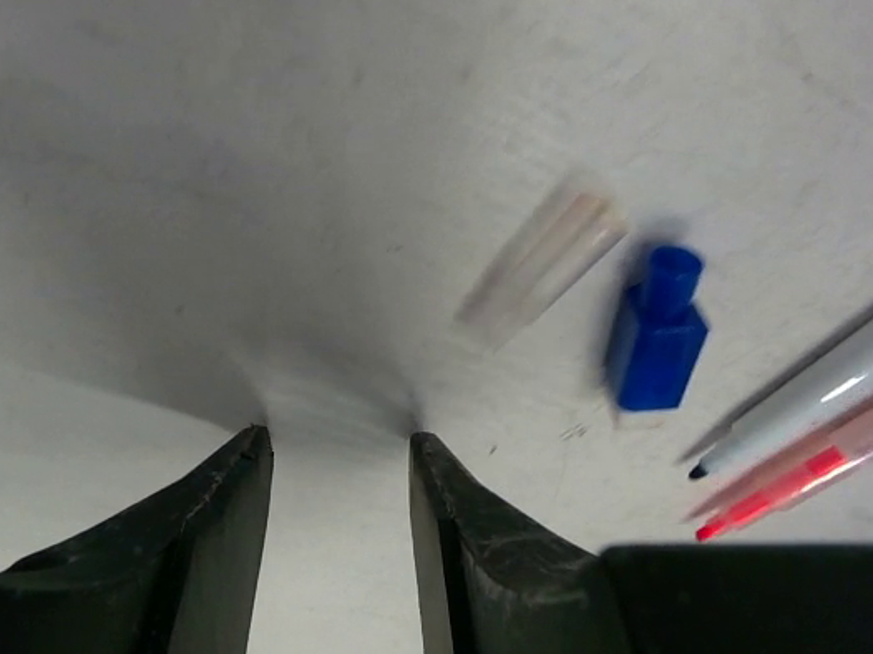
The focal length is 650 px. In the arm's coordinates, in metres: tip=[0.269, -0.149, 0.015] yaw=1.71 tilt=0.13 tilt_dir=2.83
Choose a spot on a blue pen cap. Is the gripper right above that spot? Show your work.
Blue pen cap: pixel (656, 327)
Spot straight below the gripper: (337, 430)
Offset right in the picture: about 0.057 m
Offset up in the picture: about 0.041 m
Picture right, in the arm's axes = (cos(yaw), sin(yaw)) = (cos(1.71), sin(1.71)) = (-0.139, 0.990)
Picture up, in the arm's axes = (-sin(yaw), cos(yaw)) = (-0.990, -0.139)
Move = offset right * picture right + offset up * picture up = 0.057 * (-0.139, 0.990) + 0.041 * (-0.990, -0.139) = (-0.049, 0.051) m
Goal = tip + move = (0.269, -0.149) + (-0.049, 0.051) = (0.220, -0.098) m
Length of the move = sqrt((-0.049)^2 + 0.051^2) = 0.071 m
Lined up (within 0.02 m)? 0.071 >= 0.02, so no
